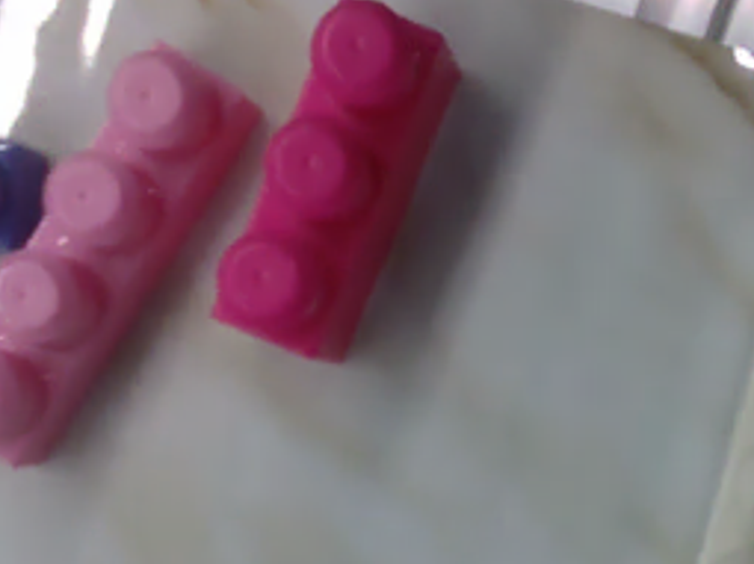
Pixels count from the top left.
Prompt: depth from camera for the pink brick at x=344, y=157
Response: around 340 mm

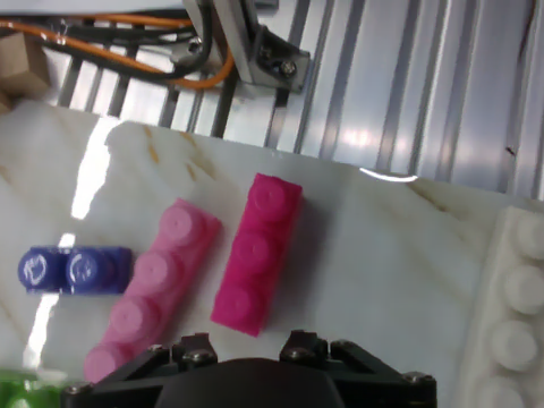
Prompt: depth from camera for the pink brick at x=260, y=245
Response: around 292 mm

